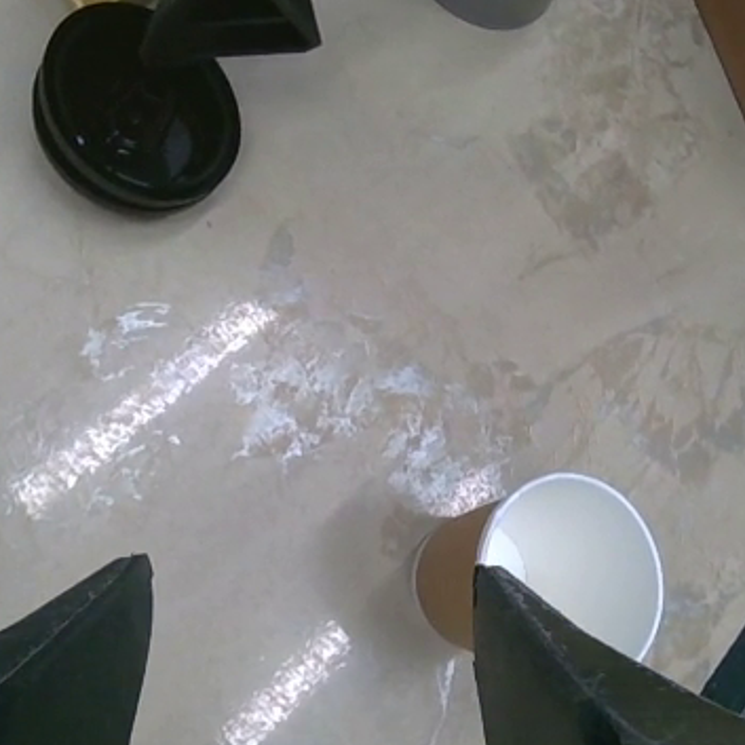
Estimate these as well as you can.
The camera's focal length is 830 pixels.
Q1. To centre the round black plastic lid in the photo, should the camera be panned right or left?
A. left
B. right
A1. A.

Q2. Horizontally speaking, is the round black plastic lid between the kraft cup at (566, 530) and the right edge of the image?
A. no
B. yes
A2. A.

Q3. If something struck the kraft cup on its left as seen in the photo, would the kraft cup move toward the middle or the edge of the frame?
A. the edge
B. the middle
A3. A.

